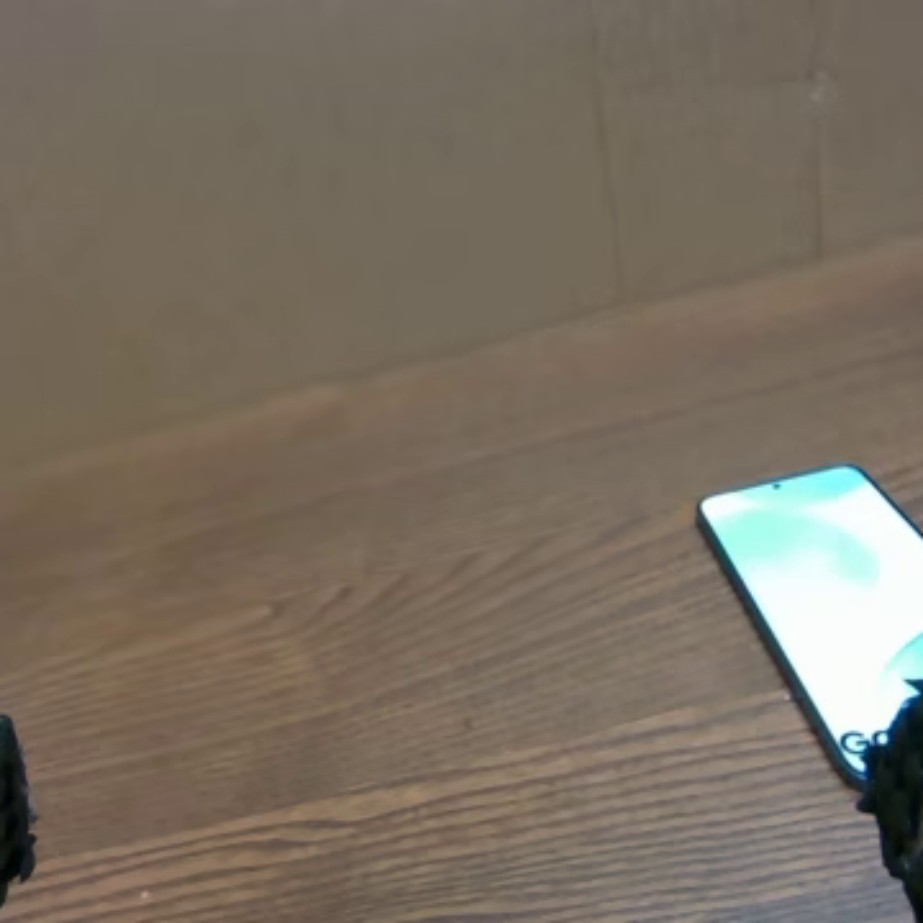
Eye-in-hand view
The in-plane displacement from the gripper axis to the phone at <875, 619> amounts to 0.160 m right and 0.108 m down.
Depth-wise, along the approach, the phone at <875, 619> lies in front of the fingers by 0.172 m.
